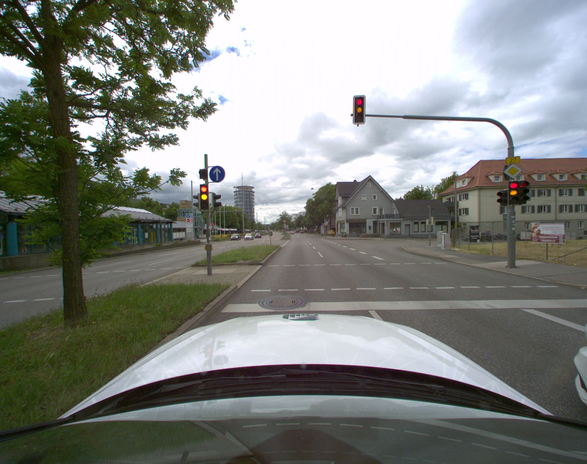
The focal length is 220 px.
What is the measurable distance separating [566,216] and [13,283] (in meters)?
67.1

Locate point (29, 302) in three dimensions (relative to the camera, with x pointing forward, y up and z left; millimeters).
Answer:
(5362, -1734, 6547)

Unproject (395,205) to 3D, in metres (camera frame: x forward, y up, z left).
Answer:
(42.76, 4.82, -18.96)

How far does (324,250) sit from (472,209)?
129 ft

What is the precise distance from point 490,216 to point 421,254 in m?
37.9

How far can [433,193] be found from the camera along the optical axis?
57616mm

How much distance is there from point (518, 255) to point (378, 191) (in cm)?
3497

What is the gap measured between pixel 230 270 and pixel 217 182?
3.33 metres

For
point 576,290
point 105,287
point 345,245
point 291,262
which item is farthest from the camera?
point 345,245

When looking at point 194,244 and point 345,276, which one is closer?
point 345,276

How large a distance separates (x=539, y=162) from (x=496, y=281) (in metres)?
57.5

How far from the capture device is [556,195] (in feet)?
129

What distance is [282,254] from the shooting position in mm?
14685

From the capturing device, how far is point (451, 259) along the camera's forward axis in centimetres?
1064

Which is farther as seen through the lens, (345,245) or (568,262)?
(345,245)

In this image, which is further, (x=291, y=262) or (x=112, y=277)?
(x=291, y=262)

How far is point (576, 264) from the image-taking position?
8083 millimetres

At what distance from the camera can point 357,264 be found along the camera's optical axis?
9.93 m

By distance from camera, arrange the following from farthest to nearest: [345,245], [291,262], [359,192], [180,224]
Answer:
1. [180,224]
2. [359,192]
3. [345,245]
4. [291,262]

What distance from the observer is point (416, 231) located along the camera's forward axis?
1567 inches

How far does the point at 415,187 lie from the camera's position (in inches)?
1984

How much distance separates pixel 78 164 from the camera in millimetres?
2988

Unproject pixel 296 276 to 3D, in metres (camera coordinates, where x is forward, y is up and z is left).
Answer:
(7.73, -1.58, 0.06)
